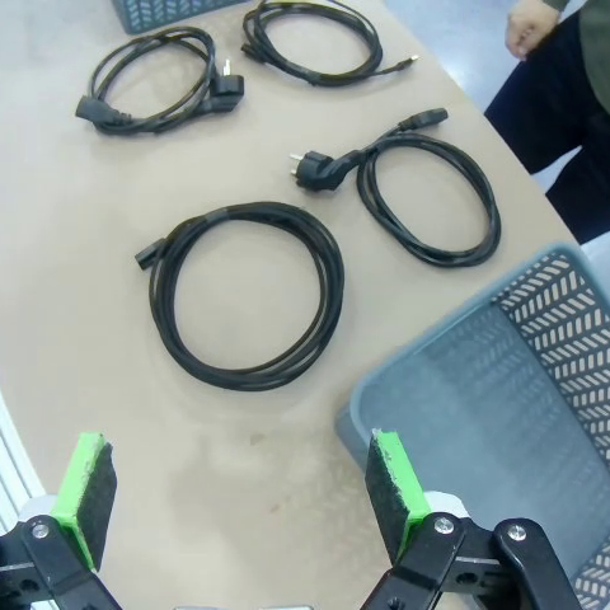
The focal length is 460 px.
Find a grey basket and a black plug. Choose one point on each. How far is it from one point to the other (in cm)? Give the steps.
Grey basket: pixel (528, 407), depth ≈ 43.2 cm
Black plug: pixel (319, 172), depth ≈ 43.6 cm
Offset across the image ≈ 30.7 cm
Depth offset = 43.6 − 43.2 = 0.4 cm
Straight-line distance = √(offset across the image² + depth offset²) = √(30.7² + 0.4²) = 30.7 cm
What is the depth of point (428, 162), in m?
0.459
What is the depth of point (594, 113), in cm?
56.1
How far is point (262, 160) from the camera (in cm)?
46.5
